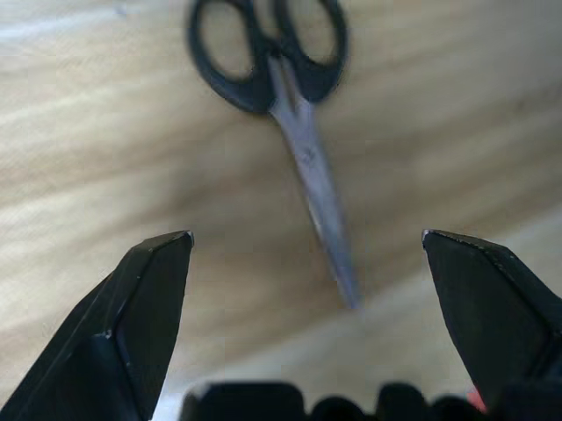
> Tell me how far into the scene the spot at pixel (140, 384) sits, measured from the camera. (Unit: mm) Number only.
68
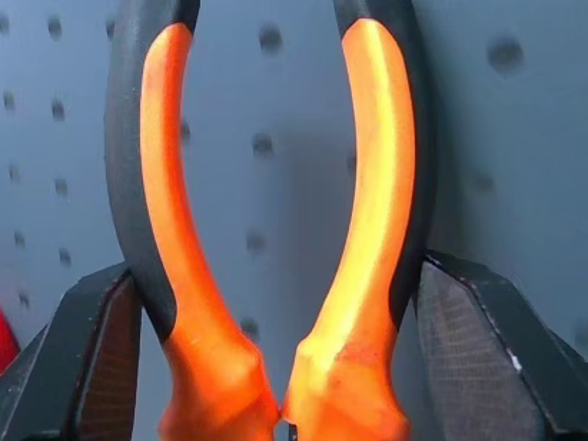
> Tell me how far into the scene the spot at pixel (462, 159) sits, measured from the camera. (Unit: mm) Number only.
113
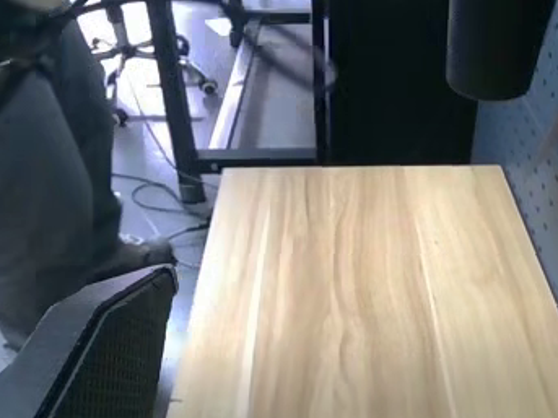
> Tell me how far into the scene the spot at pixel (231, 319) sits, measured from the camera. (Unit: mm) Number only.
491
